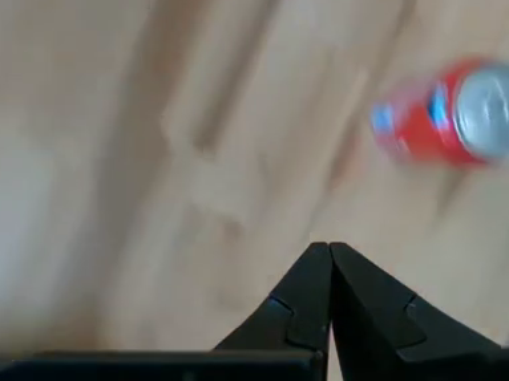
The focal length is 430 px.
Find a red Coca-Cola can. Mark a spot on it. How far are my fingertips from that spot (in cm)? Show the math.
Where the fingertips would meet: at (331, 264), depth ≈ 11.0 cm
Red Coca-Cola can: at (461, 118), depth ≈ 23.6 cm
Forward = object depth - fingertip depth = 23.6 - 11.0 = 12.6 cm
Right of the fingertips ≈ 8.3 cm
Down from the fingertips ≈ -5.8 cm
Straight-line distance = √(forward² + right² + down²) = √(12.6² + 8.3² + (-5.8)²) = 16.2 cm
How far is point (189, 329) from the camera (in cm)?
34.7
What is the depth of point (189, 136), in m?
0.33
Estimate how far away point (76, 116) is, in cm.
31.8
